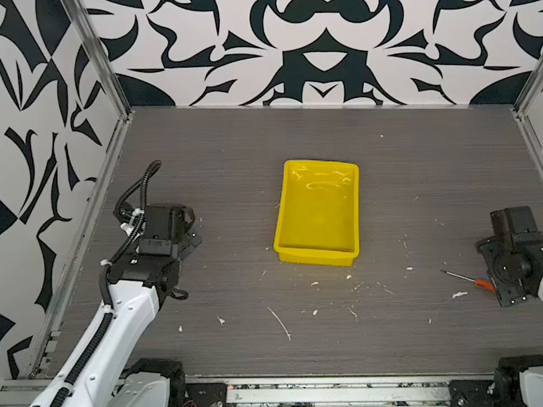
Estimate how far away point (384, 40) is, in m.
1.121
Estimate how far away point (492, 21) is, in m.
1.070
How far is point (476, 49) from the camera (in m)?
1.137
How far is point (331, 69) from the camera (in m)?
1.181
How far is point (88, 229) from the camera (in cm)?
104.3
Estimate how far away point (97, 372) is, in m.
0.453
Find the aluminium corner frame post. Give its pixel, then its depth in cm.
(95, 49), 109.4 cm
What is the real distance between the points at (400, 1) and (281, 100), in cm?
43.7
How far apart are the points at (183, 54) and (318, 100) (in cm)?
40.3
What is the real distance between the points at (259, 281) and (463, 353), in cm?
43.2
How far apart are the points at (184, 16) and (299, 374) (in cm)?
85.0
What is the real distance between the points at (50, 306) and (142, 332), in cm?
51.7
